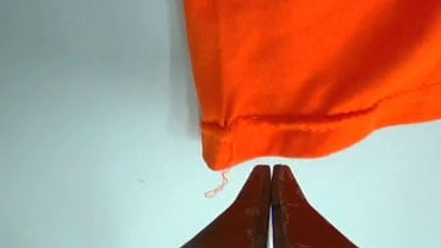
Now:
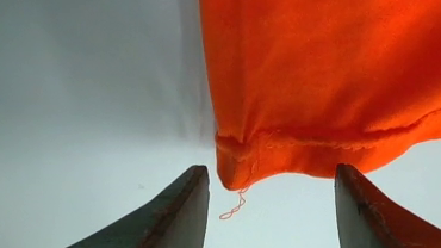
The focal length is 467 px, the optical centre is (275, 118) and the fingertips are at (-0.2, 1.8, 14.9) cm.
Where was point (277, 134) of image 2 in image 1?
[254, 120]
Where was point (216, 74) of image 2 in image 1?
[199, 66]
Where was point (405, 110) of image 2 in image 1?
[362, 95]
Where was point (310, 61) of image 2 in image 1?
[277, 54]
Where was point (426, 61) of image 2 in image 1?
[375, 52]
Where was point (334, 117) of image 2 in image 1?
[302, 103]
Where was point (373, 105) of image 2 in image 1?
[334, 92]
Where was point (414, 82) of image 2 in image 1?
[367, 71]
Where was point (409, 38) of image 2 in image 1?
[359, 33]
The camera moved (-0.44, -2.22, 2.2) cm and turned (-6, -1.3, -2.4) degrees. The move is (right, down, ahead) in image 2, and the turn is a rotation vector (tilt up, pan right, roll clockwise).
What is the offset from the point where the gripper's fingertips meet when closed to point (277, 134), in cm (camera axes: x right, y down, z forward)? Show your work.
Match in image 1: (254, 120)
Lens distortion: small
With the camera's turn undone = (254, 120) rotated by (6, 1.3, 2.4) degrees = (265, 70)
Parallax in y = 70 - 134 = -64 px
Pixels from centre = 70 - 118 = -48 px
Depth = (focal length * move down - pixels from centre * move ahead) / parallax = (467 * (-2.22) - (-48) * 2.2) / (-64) = (-1036.74 - (-105.6)) / (-64) = -931.14 / (-64) = 14.5 cm
Right of the camera = (x - centre x) * depth / focal length = (277 - 275) * 14.5 / 467 = 0.1 cm
Down from the camera = (y - centre y) * depth / focal length = (134 - 118) * 14.5 / 467 = 0.5 cm
Offset = (right, down, depth) - fingertips = (0.1, 0.5, 14.5) - (-0.2, 1.8, 14.9) = (0.3, -1.3, -0.4) cm
If I closed now, would that point be between the fingertips? maybe
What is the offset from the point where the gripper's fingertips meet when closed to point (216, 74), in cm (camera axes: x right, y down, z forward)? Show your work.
Match in image 1: (199, 66)
Lens distortion: small
With the camera's turn undone = (199, 66) rotated by (6, 1.3, 2.4) degrees = (212, 13)
Parallax in y = 13 - 74 = -61 px
Pixels from centre = 13 - 118 = -105 px
Depth = (focal length * move down - pixels from centre * move ahead) / parallax = (467 * (-2.22) - (-105) * 2.2) / (-61) = (-1036.74 - (-231)) / (-61) = -805.74 / (-61) = 13.2 cm
Right of the camera = (x - centre x) * depth / focal length = (216 - 275) * 13.2 / 467 = -1.7 cm
Down from the camera = (y - centre y) * depth / focal length = (74 - 118) * 13.2 / 467 = -1.2 cm
Offset = (right, down, depth) - fingertips = (-1.7, -1.2, 13.2) - (-0.2, 1.8, 14.9) = (-1.5, -3.0, -1.7) cm
If I closed now, would that point be between the fingertips? no
